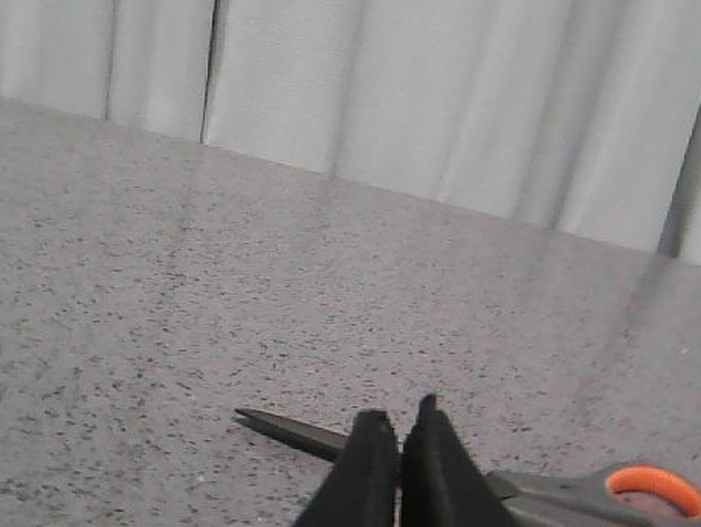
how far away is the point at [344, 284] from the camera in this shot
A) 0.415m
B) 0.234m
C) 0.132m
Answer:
A)
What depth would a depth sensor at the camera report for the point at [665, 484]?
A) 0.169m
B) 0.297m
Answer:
B)
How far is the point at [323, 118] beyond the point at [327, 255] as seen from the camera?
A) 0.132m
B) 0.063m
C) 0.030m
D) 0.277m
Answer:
A)
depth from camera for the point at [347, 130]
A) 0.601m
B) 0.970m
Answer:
A)
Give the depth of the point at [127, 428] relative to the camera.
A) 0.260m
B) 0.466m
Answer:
A)
